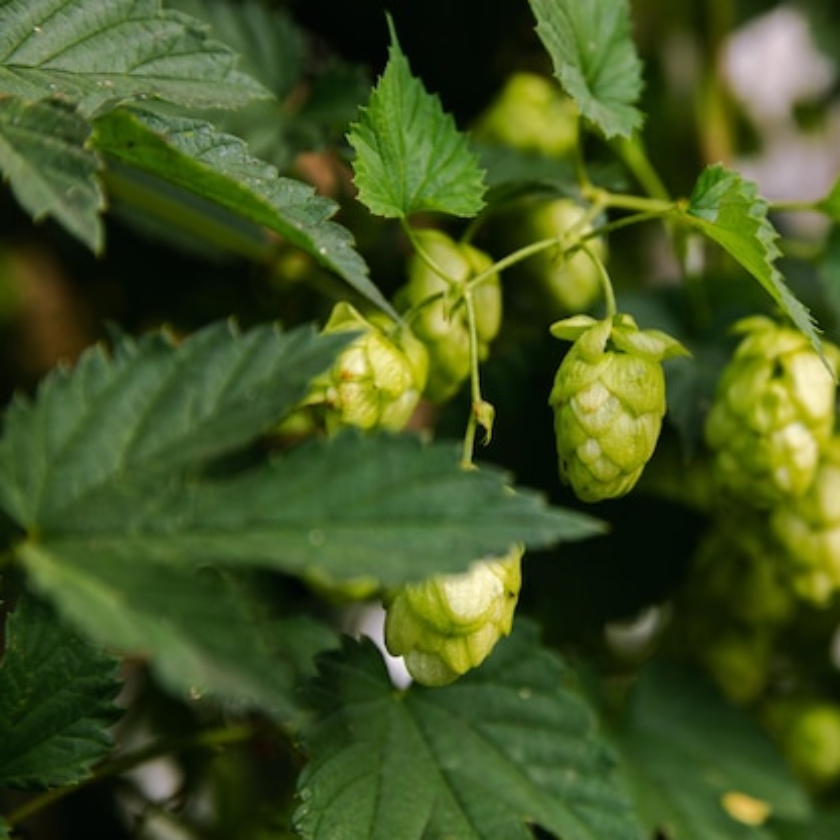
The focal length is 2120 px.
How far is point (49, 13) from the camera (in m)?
0.364
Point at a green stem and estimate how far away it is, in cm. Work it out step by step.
Pixel: (472, 385)
Opposite edges: (468, 287), (472, 468)
Apparent size = sqrt((472 - 468)**2 + (468 - 287)**2) = 181 px
Actual size ~ 3.1 cm
Depth = focal length * actual size / apparent size = 2120 * 3.1 / 181 = 36.3 cm
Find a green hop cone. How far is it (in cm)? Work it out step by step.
Pixel: (772, 413)
Opposite edges: (754, 504), (788, 327)
Apparent size = sqrt((788 - 754)**2 + (504 - 327)**2) = 180 px
Actual size ~ 3.5 cm
Depth = focal length * actual size / apparent size = 2120 * 3.5 / 180 = 41.2 cm
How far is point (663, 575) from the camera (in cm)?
48.8
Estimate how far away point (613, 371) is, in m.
0.366
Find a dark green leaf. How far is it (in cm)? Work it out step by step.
Pixel: (323, 512)
Opposite edges: (41, 536), (593, 520)
Apparent size = sqrt((593 - 41)**2 + (536 - 520)**2) = 552 px
Actual size ~ 8.1 cm
Depth = focal length * actual size / apparent size = 2120 * 8.1 / 552 = 31.1 cm
